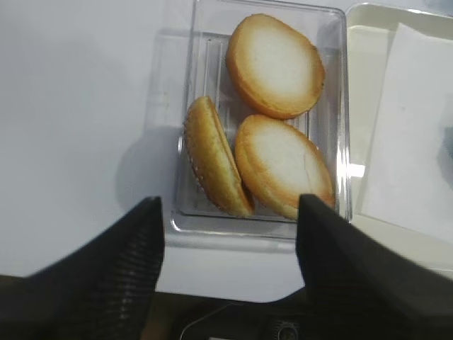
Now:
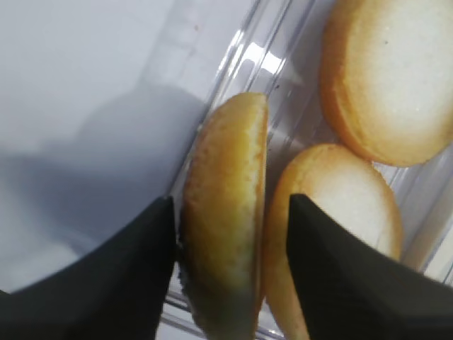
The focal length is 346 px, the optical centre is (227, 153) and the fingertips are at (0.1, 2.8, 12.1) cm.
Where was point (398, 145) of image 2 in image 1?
[288, 103]
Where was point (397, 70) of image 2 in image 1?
[268, 69]
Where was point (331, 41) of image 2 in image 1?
[230, 66]
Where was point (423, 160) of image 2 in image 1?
[308, 108]
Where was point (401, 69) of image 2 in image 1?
[270, 68]
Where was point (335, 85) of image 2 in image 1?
[240, 84]
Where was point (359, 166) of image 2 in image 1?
[275, 122]
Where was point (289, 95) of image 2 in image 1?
[228, 109]
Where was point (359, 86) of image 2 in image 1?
[252, 80]
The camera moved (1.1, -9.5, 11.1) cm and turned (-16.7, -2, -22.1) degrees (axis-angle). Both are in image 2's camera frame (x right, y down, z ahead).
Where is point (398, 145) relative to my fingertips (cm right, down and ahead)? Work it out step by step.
Match in image 1: (288, 103)
Lens distortion: small
Without the rotation = (288, 103) rotated by (16.7, 2, 22.1) degrees = (342, 27)
Disparity in y = 27 - 145 = -118 px
Pixels from centre = 27 - 153 = -126 px
Depth = (focal length · move down - pixels from centre · move ahead) / disparity = (346 · (-9.5) - (-126) · 11.1) / (-118) = (-3287 - (-1398.6)) / (-118) = -1888.4 / (-118) = 16.0 cm
Right of the camera = (x - centre x) · depth / focal length = (398 - 227) · 16.0 / 346 = 7.9 cm
Down from the camera = (y - centre y) · depth / focal length = (145 - 153) · 16.0 / 346 = -0.4 cm
Offset = (right, down, depth) - fingertips = (7.9, -0.4, 16.0) - (0.1, 2.8, 12.1) = (7.8, -3.2, 3.9) cm
Between the fingers? no
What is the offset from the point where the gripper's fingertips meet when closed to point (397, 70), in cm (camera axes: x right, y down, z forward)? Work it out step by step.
Match in image 1: (268, 69)
Lens distortion: small
Without the rotation = (268, 69) rotated by (16.7, 2, 22.1) degrees = (339, -19)
Disparity in y = -19 - 70 = -89 px
Pixels from centre = -19 - 153 = -172 px
Depth = (focal length · move down - pixels from centre · move ahead) / disparity = (346 · (-9.5) - (-172) · 11.1) / (-89) = (-3287 - (-1909.2)) / (-89) = -1377.8 / (-89) = 15.5 cm
Right of the camera = (x - centre x) · depth / focal length = (397 - 227) · 15.5 / 346 = 7.6 cm
Down from the camera = (y - centre y) · depth / focal length = (70 - 153) · 15.5 / 346 = -3.7 cm
Offset = (right, down, depth) - fingertips = (7.6, -3.7, 15.5) - (0.1, 2.8, 12.1) = (7.5, -6.5, 3.4) cm
Between the fingers? no
